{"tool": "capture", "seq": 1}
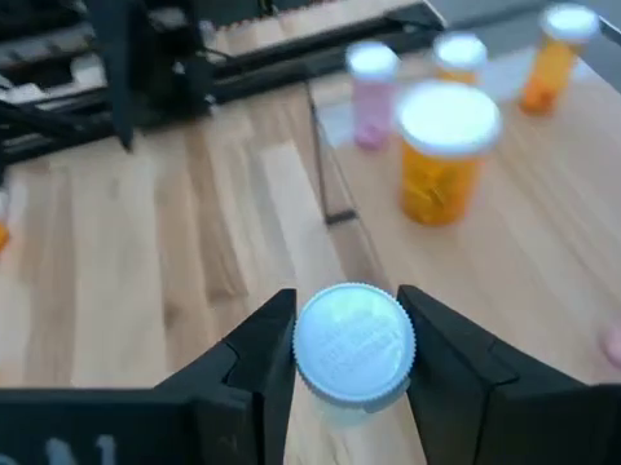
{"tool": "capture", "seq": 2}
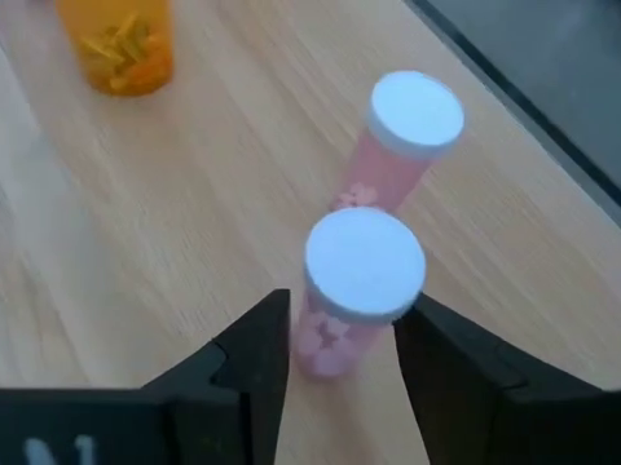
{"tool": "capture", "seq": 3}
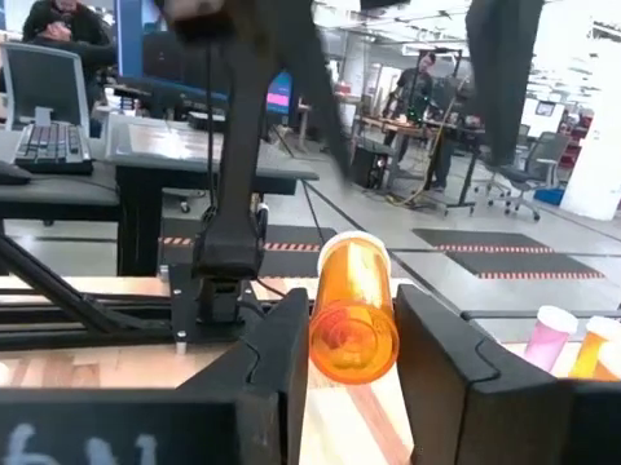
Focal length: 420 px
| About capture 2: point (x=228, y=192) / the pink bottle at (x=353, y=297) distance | 3.6in |
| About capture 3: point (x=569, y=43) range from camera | 199.4in |
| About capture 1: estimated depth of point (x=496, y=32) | 23.0in |
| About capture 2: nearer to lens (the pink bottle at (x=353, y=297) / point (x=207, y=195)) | The pink bottle at (x=353, y=297) |
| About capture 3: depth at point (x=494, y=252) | 153.4in |
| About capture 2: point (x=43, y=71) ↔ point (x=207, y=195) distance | 3.6in |
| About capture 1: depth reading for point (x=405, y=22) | 22.9in |
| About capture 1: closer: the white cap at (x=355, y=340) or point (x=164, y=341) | The white cap at (x=355, y=340) |
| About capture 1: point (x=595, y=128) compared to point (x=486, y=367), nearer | Point (x=486, y=367) |
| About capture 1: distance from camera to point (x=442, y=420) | 3.1in |
